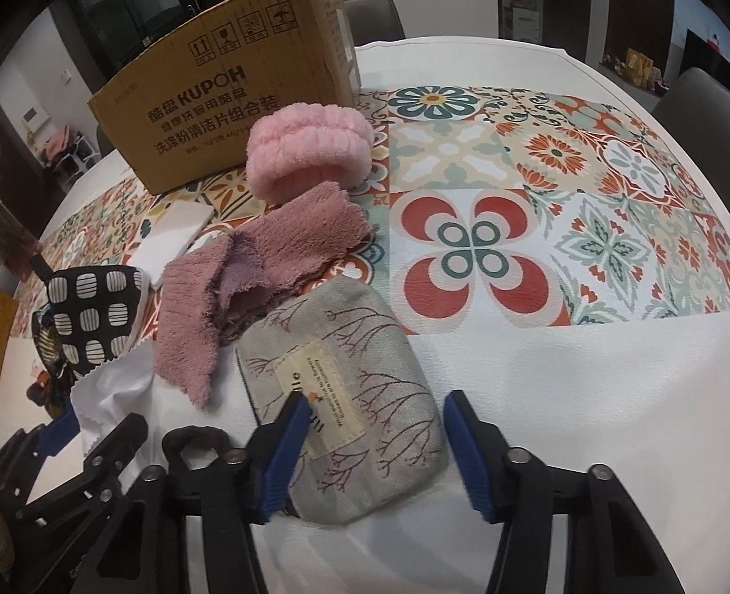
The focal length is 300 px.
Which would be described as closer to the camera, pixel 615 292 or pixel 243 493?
pixel 243 493

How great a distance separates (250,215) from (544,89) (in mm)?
354

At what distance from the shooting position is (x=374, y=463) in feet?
0.321

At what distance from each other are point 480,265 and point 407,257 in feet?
0.129

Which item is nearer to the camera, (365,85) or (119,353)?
(119,353)

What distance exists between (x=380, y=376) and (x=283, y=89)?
8.19 inches

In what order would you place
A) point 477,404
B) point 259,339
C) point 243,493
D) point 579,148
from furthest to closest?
point 579,148
point 259,339
point 477,404
point 243,493

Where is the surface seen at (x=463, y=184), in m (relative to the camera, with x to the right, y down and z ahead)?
(0.064, -0.074, 0.182)

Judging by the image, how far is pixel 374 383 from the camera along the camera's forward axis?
107 mm

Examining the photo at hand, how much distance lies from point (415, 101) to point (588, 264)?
0.226 meters

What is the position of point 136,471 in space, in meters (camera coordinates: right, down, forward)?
(-0.146, 0.105, 0.125)

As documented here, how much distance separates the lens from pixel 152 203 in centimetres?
27.4

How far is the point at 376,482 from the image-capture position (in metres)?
0.095

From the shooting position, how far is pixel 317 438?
0.368 ft

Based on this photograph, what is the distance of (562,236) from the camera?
0.149 meters

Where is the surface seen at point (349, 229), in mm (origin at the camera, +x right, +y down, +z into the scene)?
(-8, -33, 147)

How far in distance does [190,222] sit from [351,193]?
13.9 cm

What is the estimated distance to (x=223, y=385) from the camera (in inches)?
5.72

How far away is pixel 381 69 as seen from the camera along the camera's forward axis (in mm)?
330

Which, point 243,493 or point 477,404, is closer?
point 243,493

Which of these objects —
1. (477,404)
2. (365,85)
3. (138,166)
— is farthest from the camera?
(365,85)

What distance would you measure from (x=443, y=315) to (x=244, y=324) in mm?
105

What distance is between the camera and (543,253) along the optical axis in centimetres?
14.6
